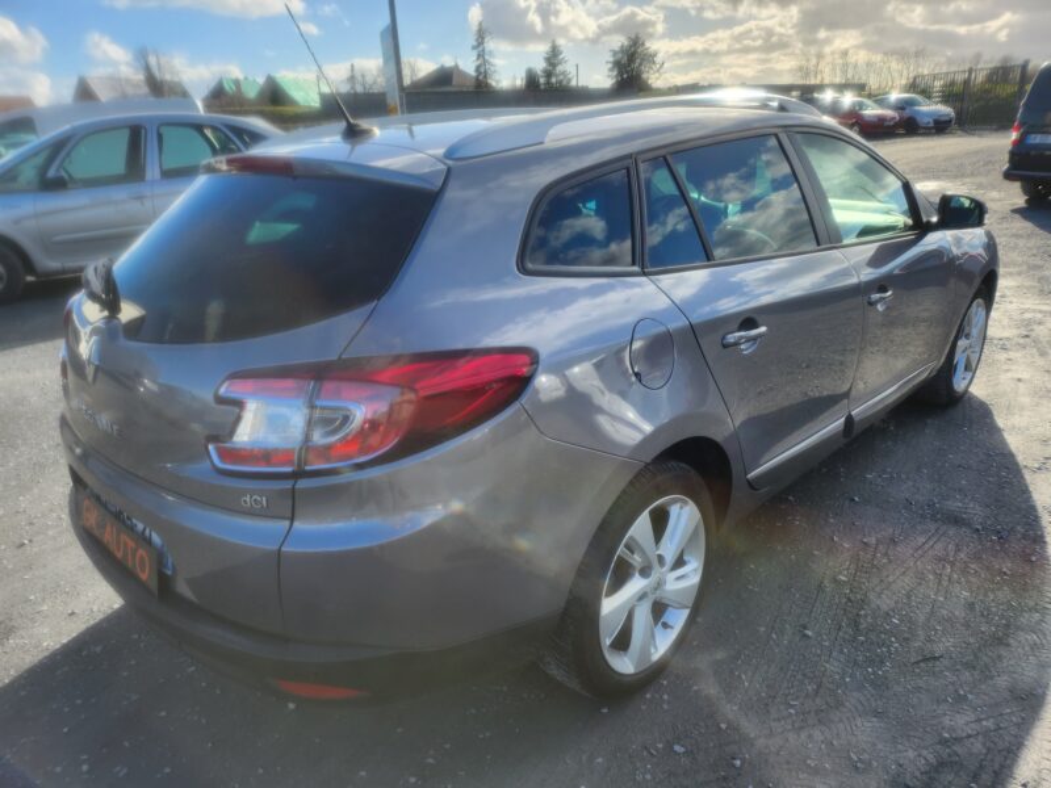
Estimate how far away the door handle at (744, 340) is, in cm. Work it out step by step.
Edge pixels: (721, 343), (766, 334)
True size ≈ 12.4 cm
Size in the image = √((766 - 721)² + (343 - 334)²) = 46 px
Focal length ≈ 730 px
Depth = focal length · true size / size in the image = 730 · 12.4 / 46 = 196.8 cm
